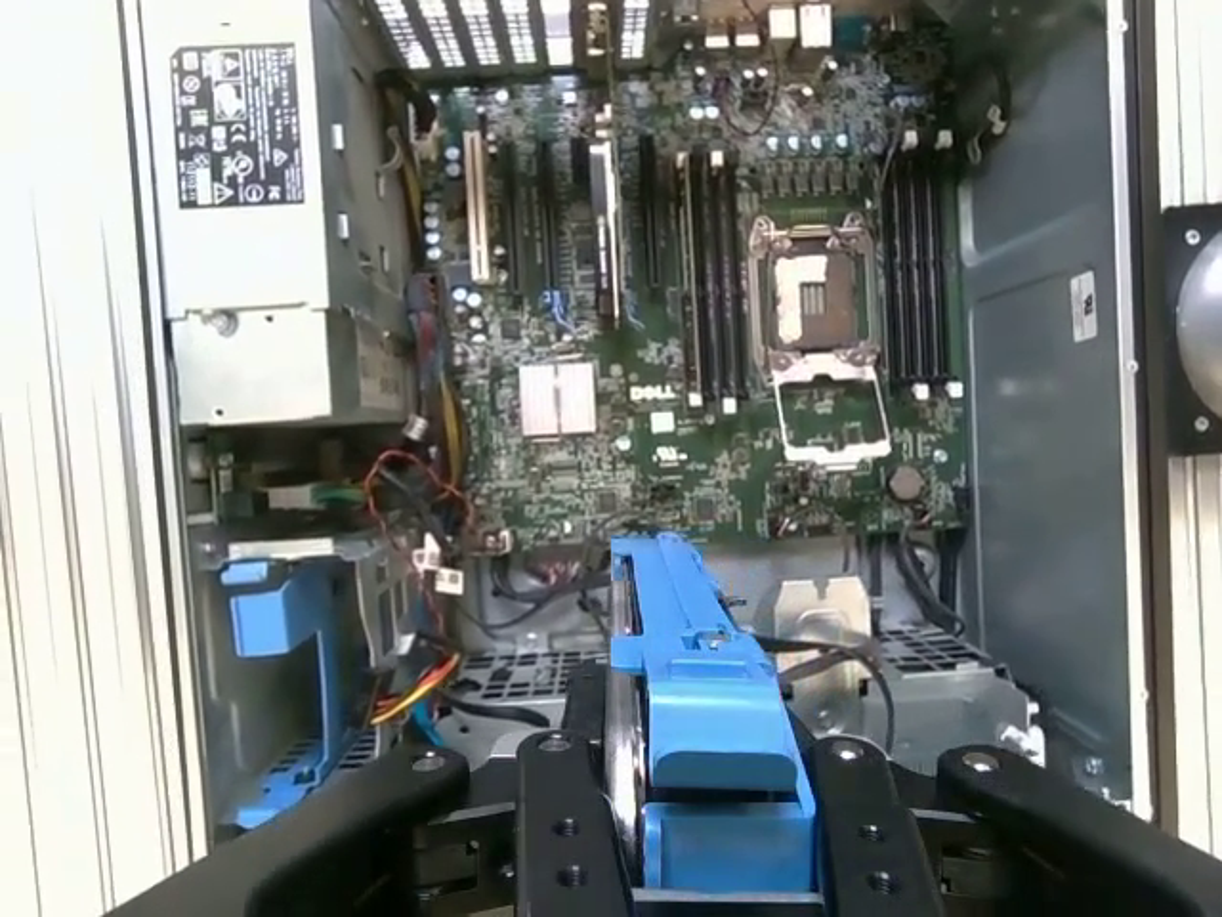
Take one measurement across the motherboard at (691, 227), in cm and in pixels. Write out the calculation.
Actual span ≈ 29.7 cm
Endpoints: (681, 49), (710, 541)
Span in pixels = √((710 − 681)² + (541 − 49)²) = 493 px
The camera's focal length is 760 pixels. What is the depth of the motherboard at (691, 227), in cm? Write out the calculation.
Distance from the camera = focal length × actual span / span in pixels = 760 × 29.7 / 493 = 45.8 cm
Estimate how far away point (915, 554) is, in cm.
48.0
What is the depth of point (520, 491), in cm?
46.0
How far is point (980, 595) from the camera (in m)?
0.467
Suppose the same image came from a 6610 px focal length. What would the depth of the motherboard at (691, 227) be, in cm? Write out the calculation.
Distance from the camera = focal length × actual span / span in pixels = 6610 × 29.7 / 493 = 398.2 cm
